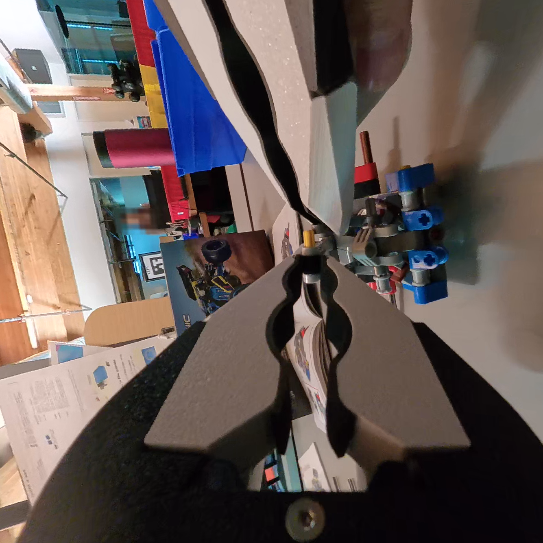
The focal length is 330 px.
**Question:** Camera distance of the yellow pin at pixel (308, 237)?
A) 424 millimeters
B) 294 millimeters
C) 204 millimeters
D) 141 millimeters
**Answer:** D

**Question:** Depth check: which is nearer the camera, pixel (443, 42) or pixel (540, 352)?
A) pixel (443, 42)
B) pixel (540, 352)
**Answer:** B

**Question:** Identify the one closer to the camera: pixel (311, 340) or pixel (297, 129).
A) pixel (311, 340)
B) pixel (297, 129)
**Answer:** B

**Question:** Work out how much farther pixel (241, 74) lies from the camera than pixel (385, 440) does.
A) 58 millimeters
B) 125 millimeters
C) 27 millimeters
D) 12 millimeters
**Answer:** A

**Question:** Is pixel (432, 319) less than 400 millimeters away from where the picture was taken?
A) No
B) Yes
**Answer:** B

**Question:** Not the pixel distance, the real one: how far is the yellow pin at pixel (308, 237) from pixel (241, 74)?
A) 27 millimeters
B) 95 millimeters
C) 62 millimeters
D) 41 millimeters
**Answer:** C

